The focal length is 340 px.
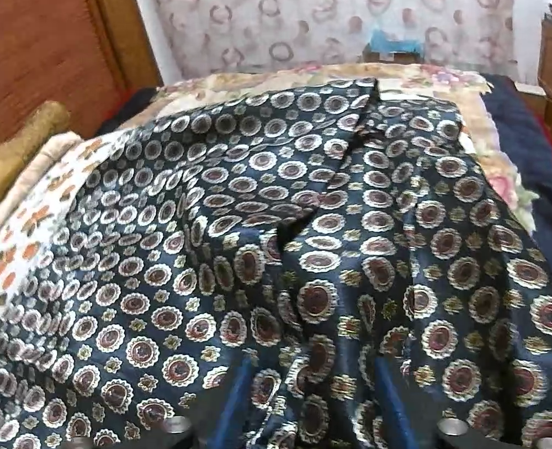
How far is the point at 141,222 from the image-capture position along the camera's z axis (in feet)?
0.73

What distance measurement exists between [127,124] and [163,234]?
1.17 meters

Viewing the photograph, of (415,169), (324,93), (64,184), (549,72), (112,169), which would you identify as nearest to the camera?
(415,169)

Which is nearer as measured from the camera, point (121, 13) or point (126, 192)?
point (126, 192)

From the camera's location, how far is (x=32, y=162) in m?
0.40

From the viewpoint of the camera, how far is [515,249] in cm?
10.9

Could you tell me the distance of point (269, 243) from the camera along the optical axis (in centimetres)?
14.3

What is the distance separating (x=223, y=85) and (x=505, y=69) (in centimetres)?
156.7

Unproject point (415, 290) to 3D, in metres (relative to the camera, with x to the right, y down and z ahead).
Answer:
(0.058, 0.026, 0.130)

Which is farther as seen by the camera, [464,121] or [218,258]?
[464,121]

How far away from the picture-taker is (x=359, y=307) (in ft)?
0.40

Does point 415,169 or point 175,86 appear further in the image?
point 175,86

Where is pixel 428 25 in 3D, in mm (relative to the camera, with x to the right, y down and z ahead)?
(802, -1166, 1540)

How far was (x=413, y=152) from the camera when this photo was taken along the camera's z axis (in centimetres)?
18.1

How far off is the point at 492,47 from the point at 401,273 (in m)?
2.04

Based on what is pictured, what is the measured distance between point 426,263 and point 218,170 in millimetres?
136

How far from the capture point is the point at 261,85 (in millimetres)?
1282

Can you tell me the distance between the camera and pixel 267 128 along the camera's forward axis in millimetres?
238

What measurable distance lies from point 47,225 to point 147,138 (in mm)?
151

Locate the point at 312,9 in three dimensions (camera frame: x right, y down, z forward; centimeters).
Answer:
(17.0, -127.9, 170.1)

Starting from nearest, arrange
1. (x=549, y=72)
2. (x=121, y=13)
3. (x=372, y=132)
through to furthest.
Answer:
(x=372, y=132), (x=549, y=72), (x=121, y=13)

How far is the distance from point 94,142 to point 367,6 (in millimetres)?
1788

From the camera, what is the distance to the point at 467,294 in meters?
0.12
